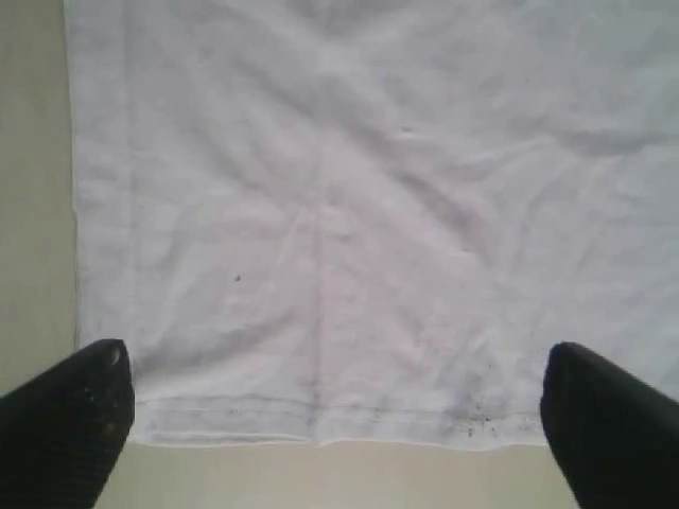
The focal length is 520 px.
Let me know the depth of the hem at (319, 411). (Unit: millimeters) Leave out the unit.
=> 299
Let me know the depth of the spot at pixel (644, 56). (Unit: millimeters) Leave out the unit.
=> 255
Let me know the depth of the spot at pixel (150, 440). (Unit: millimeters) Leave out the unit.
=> 290
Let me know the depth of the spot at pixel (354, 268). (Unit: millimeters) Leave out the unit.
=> 283
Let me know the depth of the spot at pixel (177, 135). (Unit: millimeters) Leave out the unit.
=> 260
